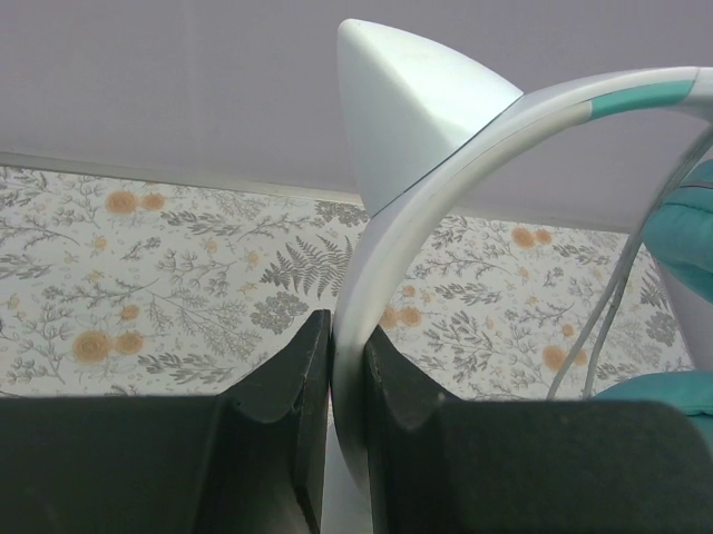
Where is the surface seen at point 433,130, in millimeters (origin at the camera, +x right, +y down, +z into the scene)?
(20, -33, 102)

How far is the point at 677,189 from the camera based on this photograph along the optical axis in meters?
0.133

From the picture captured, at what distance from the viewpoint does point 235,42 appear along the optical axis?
0.475 m

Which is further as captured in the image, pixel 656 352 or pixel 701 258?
pixel 656 352

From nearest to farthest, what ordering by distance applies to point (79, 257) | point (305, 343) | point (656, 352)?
point (305, 343) → point (79, 257) → point (656, 352)

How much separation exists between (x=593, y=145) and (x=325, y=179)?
38.9 centimetres

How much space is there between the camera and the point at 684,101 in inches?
4.01

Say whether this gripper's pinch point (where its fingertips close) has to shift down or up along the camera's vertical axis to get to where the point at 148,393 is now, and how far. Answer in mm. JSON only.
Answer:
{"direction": "down", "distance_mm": 122}

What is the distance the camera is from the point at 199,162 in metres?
0.636

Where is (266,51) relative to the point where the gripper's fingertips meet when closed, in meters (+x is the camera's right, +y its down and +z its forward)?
(-0.089, -0.263, 0.336)

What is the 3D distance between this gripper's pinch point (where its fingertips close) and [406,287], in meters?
0.487

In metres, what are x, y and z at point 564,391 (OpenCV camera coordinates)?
(0.304, 0.168, 0.608)

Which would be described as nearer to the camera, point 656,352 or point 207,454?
point 207,454

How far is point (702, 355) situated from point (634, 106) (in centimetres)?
79.3

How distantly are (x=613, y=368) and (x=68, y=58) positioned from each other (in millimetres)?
822

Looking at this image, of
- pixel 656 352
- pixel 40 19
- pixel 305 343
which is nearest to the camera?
pixel 305 343

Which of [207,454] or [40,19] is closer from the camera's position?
[207,454]

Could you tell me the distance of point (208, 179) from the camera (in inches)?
25.28

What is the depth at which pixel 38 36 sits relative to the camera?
1.521 ft

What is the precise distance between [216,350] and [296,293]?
0.127 meters

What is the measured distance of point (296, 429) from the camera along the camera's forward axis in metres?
0.062

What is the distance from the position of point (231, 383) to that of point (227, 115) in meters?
0.340

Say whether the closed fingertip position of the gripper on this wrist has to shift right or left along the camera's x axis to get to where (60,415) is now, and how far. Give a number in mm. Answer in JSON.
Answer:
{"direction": "left", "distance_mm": 21}

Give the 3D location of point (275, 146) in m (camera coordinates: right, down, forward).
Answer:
(-0.102, -0.176, 0.615)

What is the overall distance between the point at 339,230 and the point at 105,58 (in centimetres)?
35.6

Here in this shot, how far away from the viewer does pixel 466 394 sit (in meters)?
0.576

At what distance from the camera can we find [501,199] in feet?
2.368
